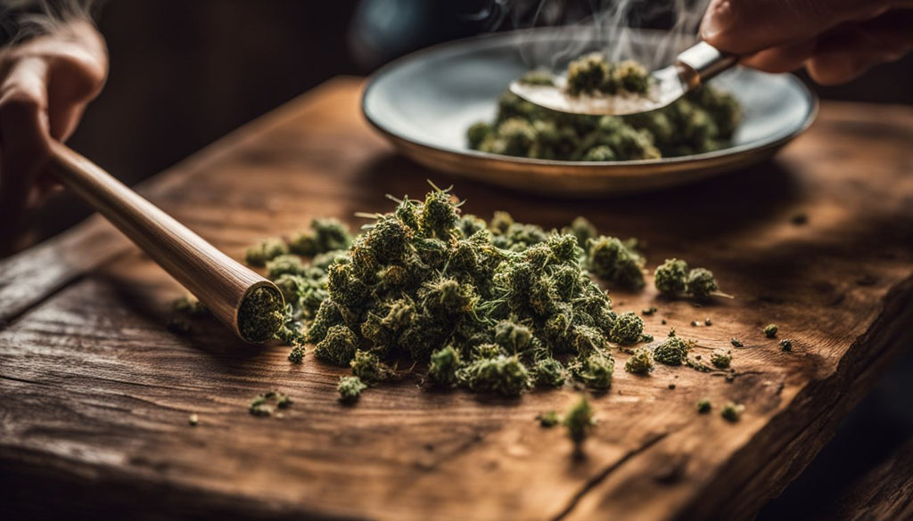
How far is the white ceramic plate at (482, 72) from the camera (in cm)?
57.1
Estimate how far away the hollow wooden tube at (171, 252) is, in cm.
43.1
